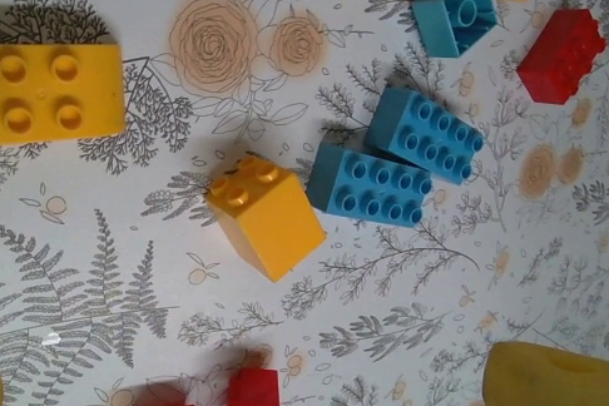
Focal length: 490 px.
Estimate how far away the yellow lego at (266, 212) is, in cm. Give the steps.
Real size ≈ 4.9 cm
Edge pixels: (234, 169), (301, 259)
Size in pixels = √((301 − 234)² + (259 − 169)²) = 112 px
Distance from the camera = focal length × real size / size in pixels = 490 × 4.9 / 112 = 21.4 cm
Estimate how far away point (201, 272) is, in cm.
22.9
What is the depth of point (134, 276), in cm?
21.3
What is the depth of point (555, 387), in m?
0.07
